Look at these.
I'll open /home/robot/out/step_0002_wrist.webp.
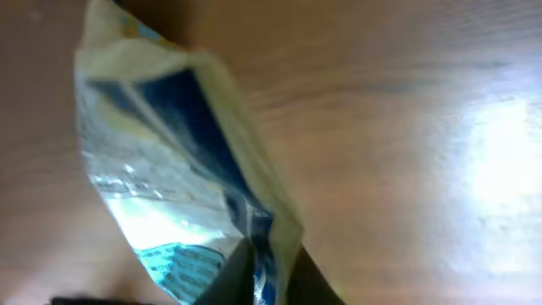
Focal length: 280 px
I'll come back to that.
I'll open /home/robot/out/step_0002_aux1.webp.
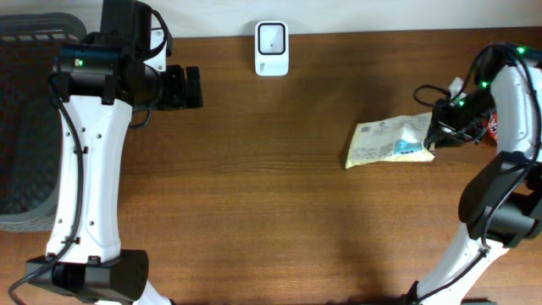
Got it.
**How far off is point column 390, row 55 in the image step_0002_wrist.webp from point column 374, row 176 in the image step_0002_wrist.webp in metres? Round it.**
~0.09 m

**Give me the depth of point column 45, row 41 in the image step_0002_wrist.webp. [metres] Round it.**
~0.22 m

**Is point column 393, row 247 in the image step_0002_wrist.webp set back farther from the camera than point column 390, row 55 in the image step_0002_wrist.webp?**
Yes

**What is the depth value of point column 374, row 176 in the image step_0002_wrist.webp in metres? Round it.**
~0.22 m

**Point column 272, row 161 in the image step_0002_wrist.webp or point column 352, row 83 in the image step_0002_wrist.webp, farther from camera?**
Point column 272, row 161 in the image step_0002_wrist.webp

